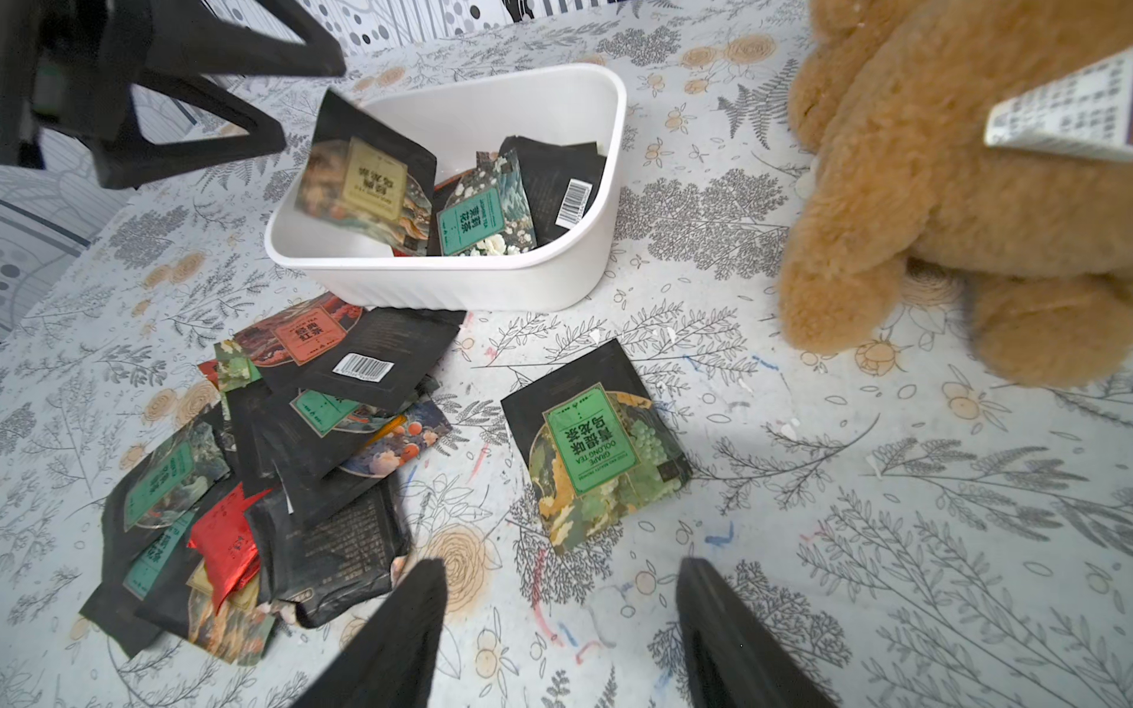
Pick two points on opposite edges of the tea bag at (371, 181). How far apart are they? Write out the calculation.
True size ~ 8.1 cm
Edges: (352, 230), (393, 130)
Size in pixels = sqrt((393 - 352)**2 + (230 - 130)**2) = 108 px
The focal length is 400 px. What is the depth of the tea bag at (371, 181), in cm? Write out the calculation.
Depth = focal length * true size / size in pixels = 400 * 8.1 / 108 = 30.0 cm
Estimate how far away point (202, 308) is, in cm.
36.9
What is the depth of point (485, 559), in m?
0.204
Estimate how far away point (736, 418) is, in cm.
20.5
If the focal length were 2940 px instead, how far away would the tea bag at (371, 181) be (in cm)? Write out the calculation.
Depth = focal length * true size / size in pixels = 2940 * 8.1 / 108 = 220.5 cm
